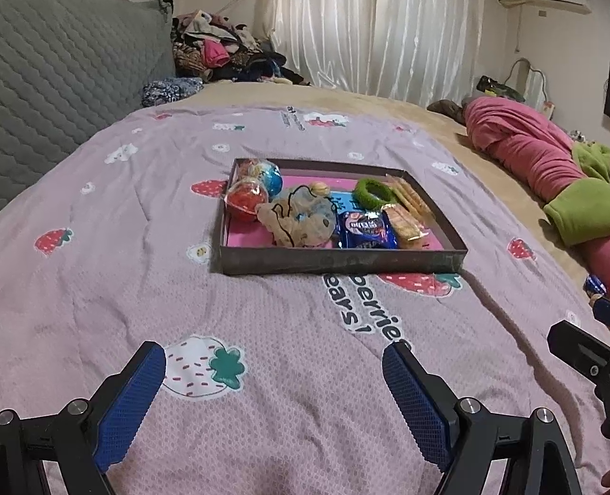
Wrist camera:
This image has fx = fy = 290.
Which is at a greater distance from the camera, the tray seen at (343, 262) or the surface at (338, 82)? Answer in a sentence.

From the camera's viewpoint, the farther of the tray seen at (343, 262) and the surface at (338, 82) is the surface at (338, 82).

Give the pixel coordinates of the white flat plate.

I don't see a white flat plate.

